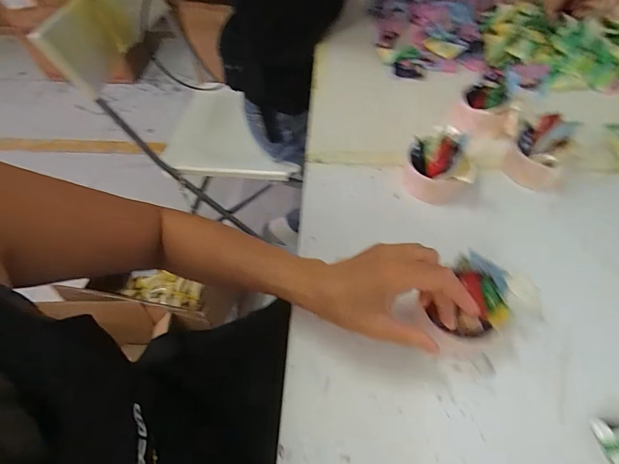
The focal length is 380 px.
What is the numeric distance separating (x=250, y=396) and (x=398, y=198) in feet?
1.028

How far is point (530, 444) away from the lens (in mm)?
333

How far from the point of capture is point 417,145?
0.499 meters

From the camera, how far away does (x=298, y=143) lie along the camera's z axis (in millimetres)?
942

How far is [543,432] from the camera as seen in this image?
0.337 m

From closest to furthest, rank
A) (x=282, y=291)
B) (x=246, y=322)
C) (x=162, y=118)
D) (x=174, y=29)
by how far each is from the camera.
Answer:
(x=282, y=291), (x=246, y=322), (x=174, y=29), (x=162, y=118)

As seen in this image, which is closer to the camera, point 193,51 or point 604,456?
point 604,456

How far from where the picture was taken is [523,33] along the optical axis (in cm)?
69.8

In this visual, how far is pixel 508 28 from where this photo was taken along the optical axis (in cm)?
69.6

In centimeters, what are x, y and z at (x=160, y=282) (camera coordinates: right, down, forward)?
(-45.9, 15.4, 117.6)

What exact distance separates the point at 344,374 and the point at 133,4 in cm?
104.3

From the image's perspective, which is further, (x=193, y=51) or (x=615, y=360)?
(x=193, y=51)

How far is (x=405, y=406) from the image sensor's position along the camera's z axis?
35.2 centimetres

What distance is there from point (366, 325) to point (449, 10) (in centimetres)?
73.7

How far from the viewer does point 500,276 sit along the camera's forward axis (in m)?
0.347

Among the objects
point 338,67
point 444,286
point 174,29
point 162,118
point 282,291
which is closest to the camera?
point 444,286

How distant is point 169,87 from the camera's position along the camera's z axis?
221.7 cm

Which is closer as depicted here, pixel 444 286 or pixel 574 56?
pixel 444 286

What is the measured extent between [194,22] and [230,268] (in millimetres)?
1137

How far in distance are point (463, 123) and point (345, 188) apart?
8.11 inches

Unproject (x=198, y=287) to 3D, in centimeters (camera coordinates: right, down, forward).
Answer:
(-34.5, 17.2, 118.8)

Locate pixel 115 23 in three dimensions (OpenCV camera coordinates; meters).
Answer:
(-0.495, -0.531, 0.975)

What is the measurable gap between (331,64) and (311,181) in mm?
306
